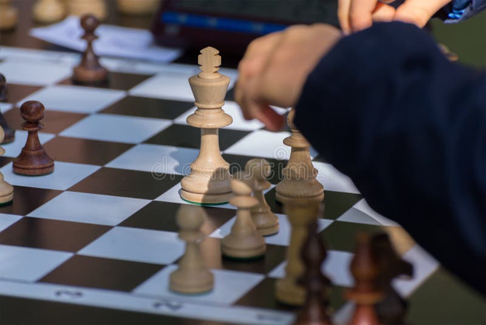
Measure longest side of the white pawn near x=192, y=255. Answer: 4.4 centimeters
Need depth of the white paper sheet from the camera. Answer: 118.1 centimeters
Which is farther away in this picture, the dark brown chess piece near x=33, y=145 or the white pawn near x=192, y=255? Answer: The dark brown chess piece
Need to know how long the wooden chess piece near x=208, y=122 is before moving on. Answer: 9.4 centimeters
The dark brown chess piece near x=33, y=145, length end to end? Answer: 4.7 centimeters
